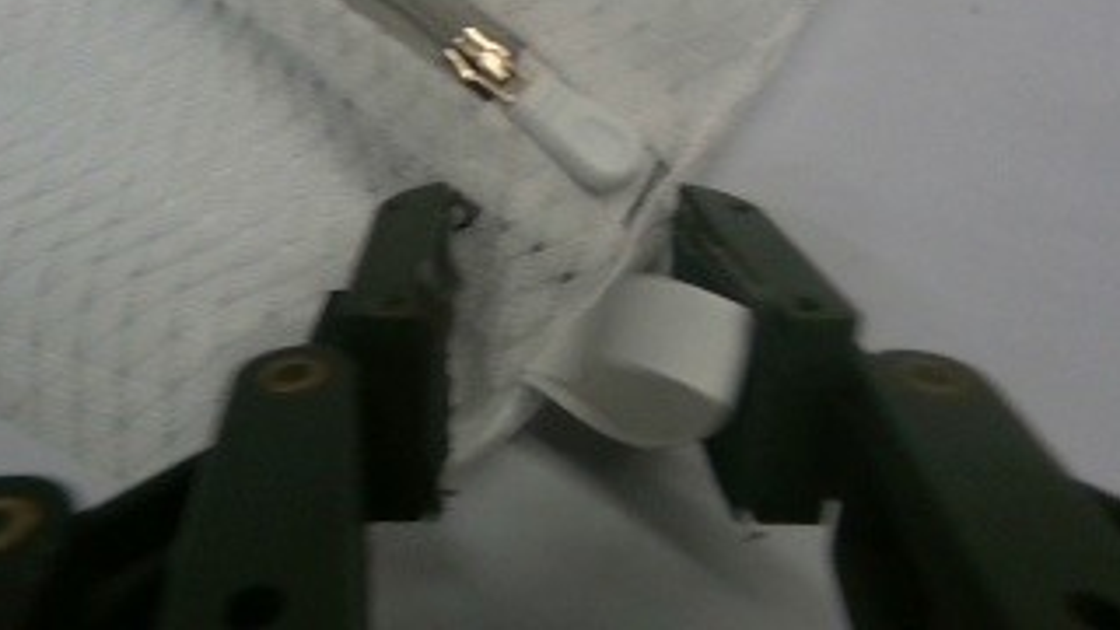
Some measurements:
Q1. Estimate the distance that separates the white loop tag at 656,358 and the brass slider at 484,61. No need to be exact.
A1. 45 millimeters

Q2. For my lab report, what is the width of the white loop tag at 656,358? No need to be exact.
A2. 19 millimeters

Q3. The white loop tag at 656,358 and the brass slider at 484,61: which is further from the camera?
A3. the brass slider

